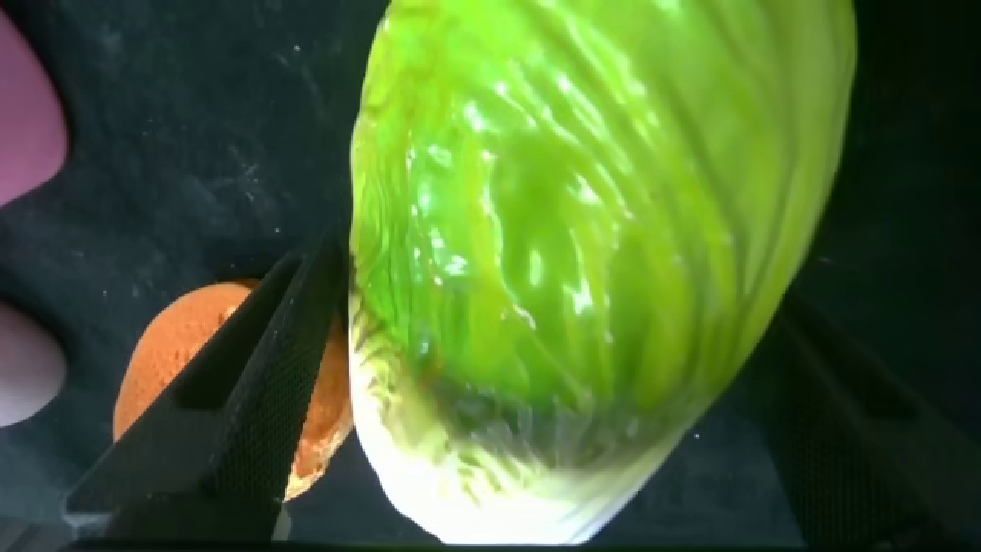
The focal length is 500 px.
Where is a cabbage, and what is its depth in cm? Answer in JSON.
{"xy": [598, 146], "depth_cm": 6.6}
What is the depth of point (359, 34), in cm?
11.7
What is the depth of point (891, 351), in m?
0.14
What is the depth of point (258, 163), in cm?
14.8
